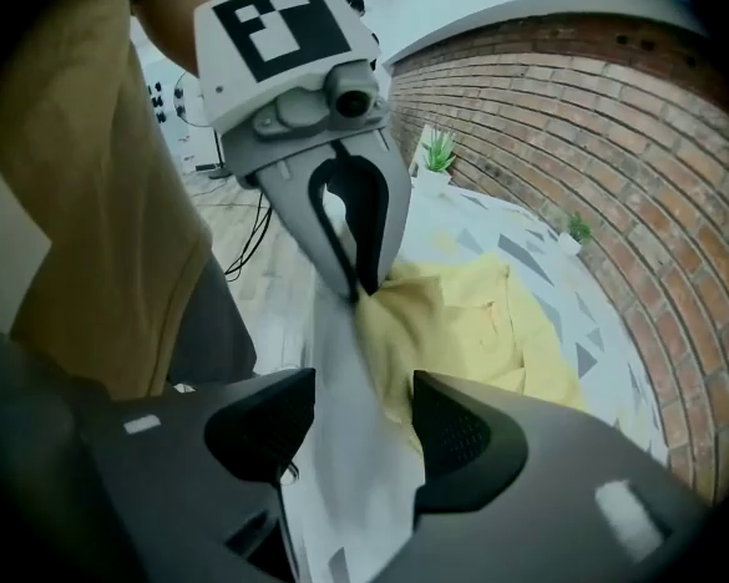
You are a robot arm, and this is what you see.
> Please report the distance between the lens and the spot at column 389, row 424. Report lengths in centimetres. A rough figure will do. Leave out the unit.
10
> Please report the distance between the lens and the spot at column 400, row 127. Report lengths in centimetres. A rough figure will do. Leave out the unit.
132
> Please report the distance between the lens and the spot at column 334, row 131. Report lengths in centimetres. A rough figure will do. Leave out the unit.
9
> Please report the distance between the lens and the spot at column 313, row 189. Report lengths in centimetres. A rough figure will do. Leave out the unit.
10
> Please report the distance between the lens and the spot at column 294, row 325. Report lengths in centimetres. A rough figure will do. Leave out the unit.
89
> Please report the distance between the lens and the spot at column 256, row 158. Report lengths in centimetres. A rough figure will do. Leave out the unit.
8
